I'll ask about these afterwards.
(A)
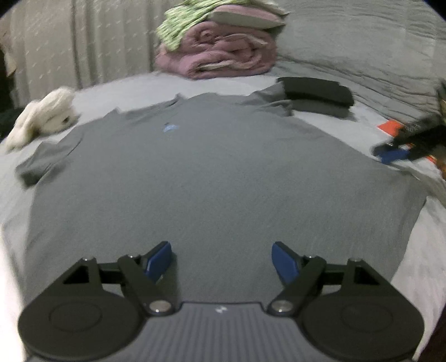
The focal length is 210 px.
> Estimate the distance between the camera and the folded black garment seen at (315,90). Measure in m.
From the lens, the folded black garment seen at (315,90) is about 0.446 meters away.
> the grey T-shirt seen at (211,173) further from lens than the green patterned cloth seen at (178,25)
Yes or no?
no
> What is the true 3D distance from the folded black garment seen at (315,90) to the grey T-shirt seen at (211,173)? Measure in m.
The 3D distance between the folded black garment seen at (315,90) and the grey T-shirt seen at (211,173) comes to 0.407 meters.
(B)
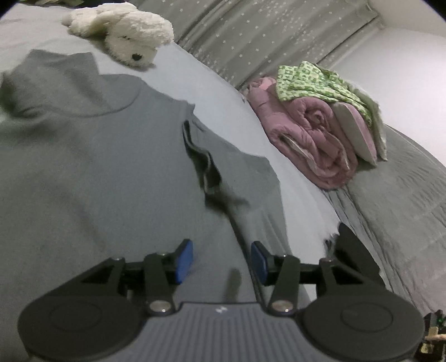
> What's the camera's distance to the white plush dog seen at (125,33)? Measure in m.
The white plush dog seen at (125,33) is at a depth of 0.257 meters.
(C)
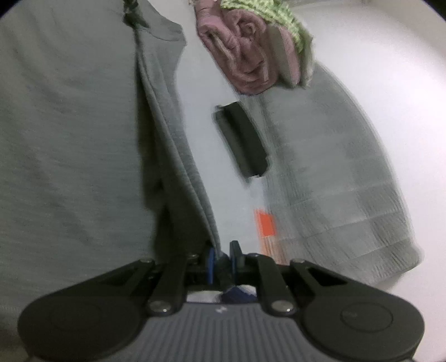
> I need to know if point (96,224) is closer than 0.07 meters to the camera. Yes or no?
no
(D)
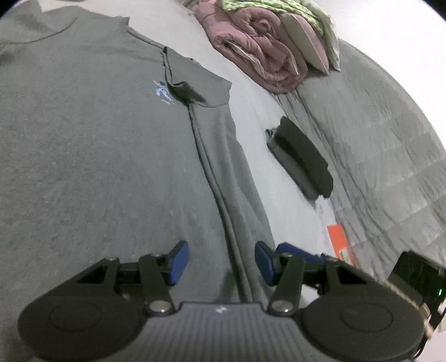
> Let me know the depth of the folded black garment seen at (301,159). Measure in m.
The range from the camera to the folded black garment seen at (301,159) is 0.457 meters.
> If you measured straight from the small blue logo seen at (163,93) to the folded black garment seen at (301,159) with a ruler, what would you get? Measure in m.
The Euclidean distance from the small blue logo seen at (163,93) to the folded black garment seen at (301,159) measures 0.343 meters.
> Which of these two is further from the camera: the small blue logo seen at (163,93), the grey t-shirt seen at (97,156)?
Out of the small blue logo seen at (163,93) and the grey t-shirt seen at (97,156), the one further from the camera is the small blue logo.
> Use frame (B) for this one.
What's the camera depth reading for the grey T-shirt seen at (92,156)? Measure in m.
Along the camera's viewing axis, the grey T-shirt seen at (92,156) is 0.134 meters out.
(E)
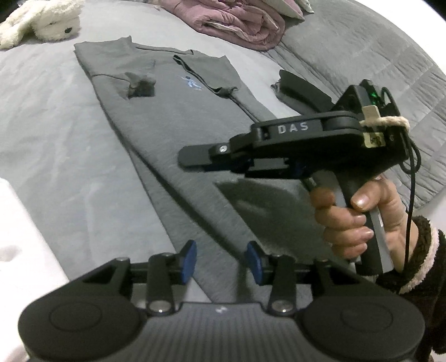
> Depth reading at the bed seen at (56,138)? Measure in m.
In this image, the depth of the bed seen at (56,138) is roughly 0.148 meters.
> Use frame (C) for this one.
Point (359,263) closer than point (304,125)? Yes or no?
yes
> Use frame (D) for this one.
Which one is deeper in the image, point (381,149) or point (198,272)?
Of point (198,272) and point (381,149), the more remote from the camera is point (381,149).
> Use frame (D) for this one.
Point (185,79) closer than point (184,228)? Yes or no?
no
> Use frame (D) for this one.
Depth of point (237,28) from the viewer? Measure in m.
Seen from the camera, point (237,28) lies at a depth of 0.635 meters.
